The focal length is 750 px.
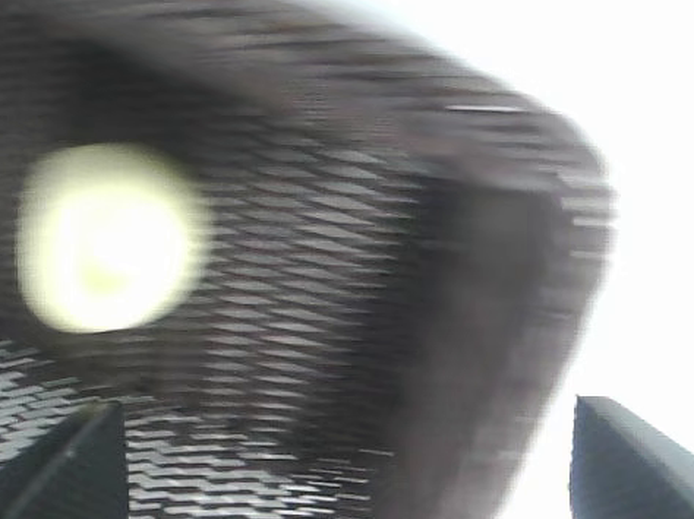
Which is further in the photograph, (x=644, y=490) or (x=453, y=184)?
(x=453, y=184)

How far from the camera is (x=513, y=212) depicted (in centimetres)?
27.1

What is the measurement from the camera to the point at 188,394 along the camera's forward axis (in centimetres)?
30.3

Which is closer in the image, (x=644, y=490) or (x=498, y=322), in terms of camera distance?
(x=644, y=490)

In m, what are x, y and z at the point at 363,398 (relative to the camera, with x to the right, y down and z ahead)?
(0.007, 0.054, 0.291)

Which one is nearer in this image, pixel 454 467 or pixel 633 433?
pixel 633 433

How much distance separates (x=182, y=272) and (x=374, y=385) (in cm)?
8.8

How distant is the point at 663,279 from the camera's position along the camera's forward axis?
273 mm

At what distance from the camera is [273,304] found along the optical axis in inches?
11.56

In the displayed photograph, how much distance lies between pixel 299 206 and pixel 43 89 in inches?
4.27

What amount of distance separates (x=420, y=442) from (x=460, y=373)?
0.031 m

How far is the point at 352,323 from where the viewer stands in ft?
0.948

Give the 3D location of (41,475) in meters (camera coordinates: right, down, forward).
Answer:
(-0.038, 0.027, 0.093)

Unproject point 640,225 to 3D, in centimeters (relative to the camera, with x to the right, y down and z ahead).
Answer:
(10.5, -1.2, 27.4)

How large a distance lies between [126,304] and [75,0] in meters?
0.116

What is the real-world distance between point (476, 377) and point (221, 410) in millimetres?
102

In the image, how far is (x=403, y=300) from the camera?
283 millimetres

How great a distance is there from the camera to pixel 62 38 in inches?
11.06

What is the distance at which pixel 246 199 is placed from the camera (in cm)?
29.0

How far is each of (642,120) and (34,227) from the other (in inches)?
9.40

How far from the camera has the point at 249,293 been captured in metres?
0.295
